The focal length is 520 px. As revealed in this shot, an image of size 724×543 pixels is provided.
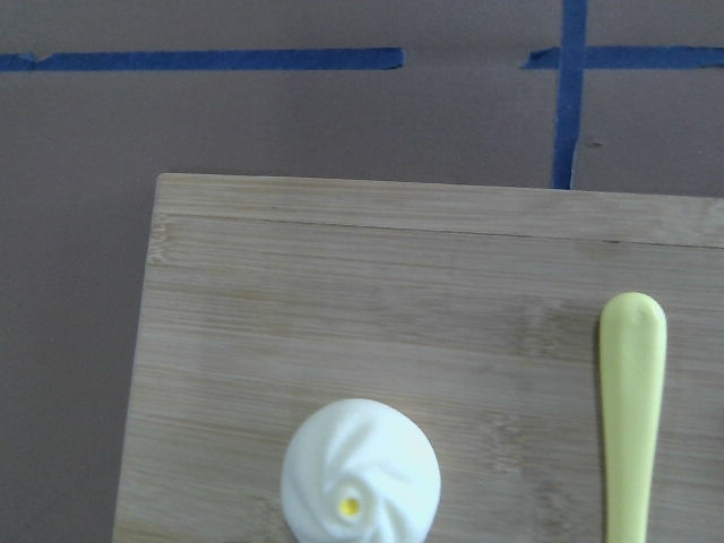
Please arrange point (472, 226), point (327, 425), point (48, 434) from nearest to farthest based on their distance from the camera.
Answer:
point (327, 425), point (472, 226), point (48, 434)

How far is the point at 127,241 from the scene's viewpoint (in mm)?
252

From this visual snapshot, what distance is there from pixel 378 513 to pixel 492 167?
143 mm

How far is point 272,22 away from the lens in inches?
9.80

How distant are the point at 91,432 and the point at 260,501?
95 mm

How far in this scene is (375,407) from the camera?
0.187m

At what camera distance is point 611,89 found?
21.7 cm

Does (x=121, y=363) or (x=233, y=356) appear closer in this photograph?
(x=233, y=356)

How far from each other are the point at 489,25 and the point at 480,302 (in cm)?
12.3

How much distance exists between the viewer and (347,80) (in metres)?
0.239

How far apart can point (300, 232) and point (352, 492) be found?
0.340ft

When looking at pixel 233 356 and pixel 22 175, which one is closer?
pixel 233 356

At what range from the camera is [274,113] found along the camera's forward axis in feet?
0.801

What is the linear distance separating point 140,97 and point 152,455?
169 mm

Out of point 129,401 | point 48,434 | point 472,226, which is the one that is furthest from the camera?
point 48,434

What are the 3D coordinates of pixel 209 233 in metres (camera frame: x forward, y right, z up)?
(0.227, -0.067, 0.016)

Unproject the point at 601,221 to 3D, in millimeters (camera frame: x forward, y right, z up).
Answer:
(197, 90, 18)

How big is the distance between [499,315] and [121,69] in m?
0.218

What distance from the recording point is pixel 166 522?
0.714 ft

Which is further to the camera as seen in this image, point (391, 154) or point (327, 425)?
point (391, 154)

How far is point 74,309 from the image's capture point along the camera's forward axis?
0.255m

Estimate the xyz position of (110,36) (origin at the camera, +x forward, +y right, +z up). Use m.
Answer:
(0.265, -0.129, 0.118)

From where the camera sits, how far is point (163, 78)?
25.7 cm
